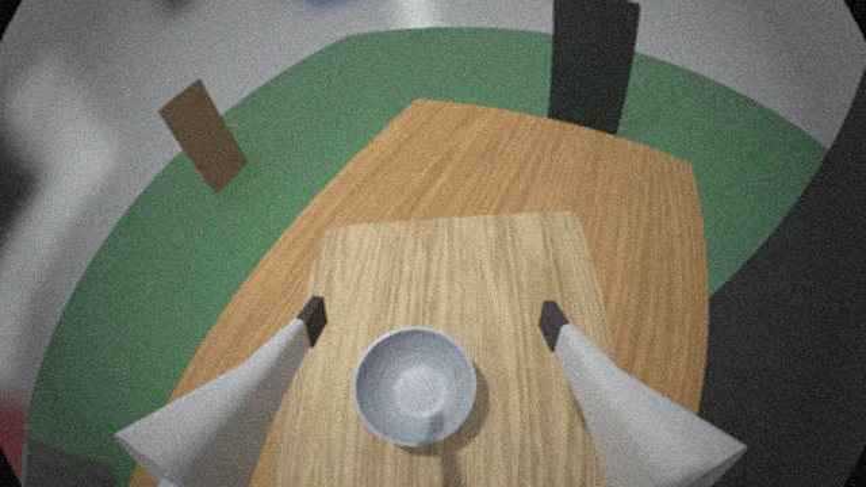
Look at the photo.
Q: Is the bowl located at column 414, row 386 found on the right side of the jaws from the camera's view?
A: nope
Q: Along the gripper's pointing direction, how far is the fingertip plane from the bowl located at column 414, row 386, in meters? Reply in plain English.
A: Looking down the gripper's axis, the fingertips are behind the bowl located at column 414, row 386 by 0.057 meters.
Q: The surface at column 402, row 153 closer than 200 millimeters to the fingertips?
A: nope
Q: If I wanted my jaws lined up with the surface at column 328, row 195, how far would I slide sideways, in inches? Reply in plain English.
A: Compared with the fingertips, the surface at column 328, row 195 sits off to the side by 6.0 inches left.
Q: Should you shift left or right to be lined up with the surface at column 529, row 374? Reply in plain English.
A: Relative to the gripper, the surface at column 529, row 374 is on the right.
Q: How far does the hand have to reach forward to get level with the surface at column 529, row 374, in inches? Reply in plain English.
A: Counting only the direction the gripper points, the surface at column 529, row 374 is ahead of the jaw tips by 2.2 inches.
